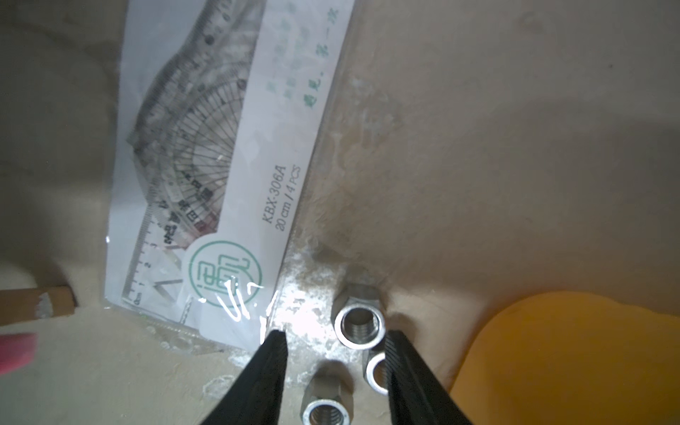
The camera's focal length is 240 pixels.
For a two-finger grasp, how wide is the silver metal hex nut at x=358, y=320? ~0.023 m.
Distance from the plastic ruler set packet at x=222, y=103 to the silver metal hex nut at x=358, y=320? ~0.108 m.
